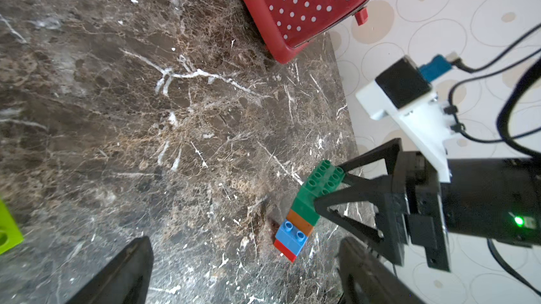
1. In this picture, the light blue brick at [289, 235] is left of the gripper or right?
Right.
2. How far does the TCP still need to travel forward to reach the level of the light blue brick at [289, 235] (m)? No need to be exact.
0.12 m.
